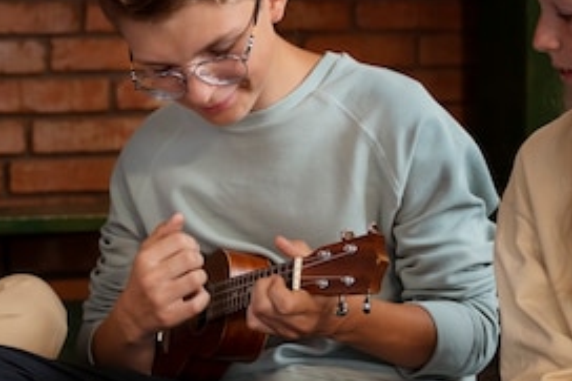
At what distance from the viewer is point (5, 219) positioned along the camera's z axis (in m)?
2.91

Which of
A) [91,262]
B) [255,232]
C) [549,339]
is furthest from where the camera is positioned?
[91,262]

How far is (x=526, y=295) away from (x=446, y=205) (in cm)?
26

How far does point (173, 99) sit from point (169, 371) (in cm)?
36

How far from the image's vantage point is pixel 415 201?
1864 millimetres

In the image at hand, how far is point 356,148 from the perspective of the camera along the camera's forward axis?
1.88 meters

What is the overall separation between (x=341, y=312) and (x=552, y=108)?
183cm

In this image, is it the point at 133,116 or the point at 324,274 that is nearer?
the point at 324,274

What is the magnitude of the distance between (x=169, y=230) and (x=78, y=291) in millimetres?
1532

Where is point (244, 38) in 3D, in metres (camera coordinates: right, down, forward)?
(-0.05, -0.17, 1.79)

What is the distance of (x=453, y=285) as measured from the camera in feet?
6.06

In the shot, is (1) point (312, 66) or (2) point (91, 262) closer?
(1) point (312, 66)

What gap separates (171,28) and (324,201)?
285 millimetres

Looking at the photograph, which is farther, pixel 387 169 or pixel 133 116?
pixel 133 116

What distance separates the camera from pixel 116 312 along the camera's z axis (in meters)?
1.86

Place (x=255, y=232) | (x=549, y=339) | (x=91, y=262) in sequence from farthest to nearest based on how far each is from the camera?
(x=91, y=262), (x=255, y=232), (x=549, y=339)

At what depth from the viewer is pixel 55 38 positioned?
3.27m

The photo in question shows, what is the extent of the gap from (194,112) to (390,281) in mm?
318

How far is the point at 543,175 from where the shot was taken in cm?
165

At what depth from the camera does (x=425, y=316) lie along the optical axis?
180 centimetres

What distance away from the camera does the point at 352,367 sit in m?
1.87

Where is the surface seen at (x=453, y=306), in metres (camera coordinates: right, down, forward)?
(0.19, 0.13, 1.83)

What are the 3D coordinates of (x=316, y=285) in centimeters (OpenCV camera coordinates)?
(3, 10, 167)
